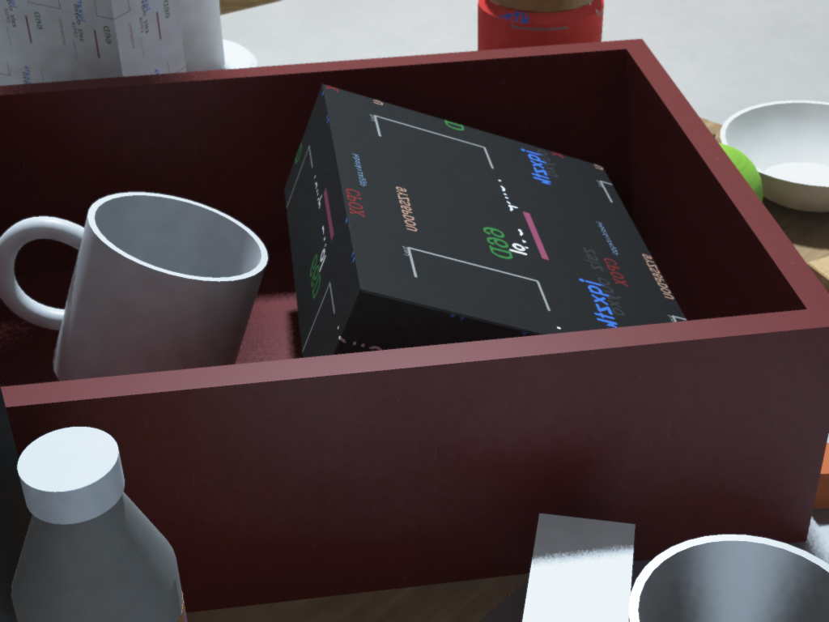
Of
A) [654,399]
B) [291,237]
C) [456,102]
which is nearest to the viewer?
[654,399]

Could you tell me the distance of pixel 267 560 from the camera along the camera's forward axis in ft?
1.79

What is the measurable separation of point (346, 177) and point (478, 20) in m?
0.26

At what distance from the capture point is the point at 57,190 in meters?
0.75

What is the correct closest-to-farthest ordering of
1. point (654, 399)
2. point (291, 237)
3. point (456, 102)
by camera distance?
point (654, 399) < point (291, 237) < point (456, 102)

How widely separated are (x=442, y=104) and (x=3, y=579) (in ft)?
1.30

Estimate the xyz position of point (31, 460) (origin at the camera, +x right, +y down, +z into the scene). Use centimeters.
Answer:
(-11.6, 4.5, 39.0)

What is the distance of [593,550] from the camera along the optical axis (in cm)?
51.5

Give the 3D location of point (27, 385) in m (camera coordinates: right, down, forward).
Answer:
(-0.149, 0.029, 0.495)

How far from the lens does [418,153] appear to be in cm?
66.6

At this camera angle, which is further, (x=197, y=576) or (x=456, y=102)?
(x=456, y=102)

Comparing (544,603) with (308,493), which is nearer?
(544,603)

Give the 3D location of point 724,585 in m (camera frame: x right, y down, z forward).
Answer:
(0.111, 0.098, 0.461)

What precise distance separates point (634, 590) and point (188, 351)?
239mm

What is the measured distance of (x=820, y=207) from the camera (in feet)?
2.65

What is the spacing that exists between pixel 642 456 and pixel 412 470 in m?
0.10

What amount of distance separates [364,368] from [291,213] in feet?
0.70

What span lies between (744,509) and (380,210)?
0.21 m

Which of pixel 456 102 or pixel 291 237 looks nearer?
pixel 291 237

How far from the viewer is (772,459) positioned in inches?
21.80

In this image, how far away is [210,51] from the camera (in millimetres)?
934

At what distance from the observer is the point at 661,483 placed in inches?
21.76

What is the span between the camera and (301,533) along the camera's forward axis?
1.773ft
